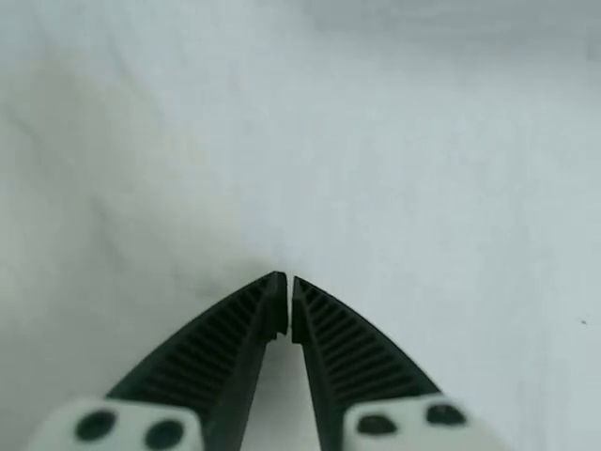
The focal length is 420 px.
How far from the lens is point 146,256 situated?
0.13 m

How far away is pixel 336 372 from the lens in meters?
0.09

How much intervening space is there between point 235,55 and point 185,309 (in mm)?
81

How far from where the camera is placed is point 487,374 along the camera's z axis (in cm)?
12.6

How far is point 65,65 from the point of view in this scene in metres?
0.14

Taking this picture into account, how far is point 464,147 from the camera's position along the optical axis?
5.26 inches

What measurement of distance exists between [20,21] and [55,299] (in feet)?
0.30

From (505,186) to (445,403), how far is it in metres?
0.08

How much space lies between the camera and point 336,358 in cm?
9.3

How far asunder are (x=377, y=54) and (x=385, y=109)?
1.8 cm

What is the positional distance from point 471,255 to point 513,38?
72 mm

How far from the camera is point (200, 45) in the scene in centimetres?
13.7

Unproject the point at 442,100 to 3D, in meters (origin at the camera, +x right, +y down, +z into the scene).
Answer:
(0.042, -0.040, 0.135)

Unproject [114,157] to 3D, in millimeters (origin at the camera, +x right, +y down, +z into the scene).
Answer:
(-61, -21, 133)

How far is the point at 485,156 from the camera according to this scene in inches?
5.25

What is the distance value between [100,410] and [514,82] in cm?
14.2

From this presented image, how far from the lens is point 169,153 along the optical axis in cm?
13.3

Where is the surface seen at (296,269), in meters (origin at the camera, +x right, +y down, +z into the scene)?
(-0.004, 0.013, 0.129)
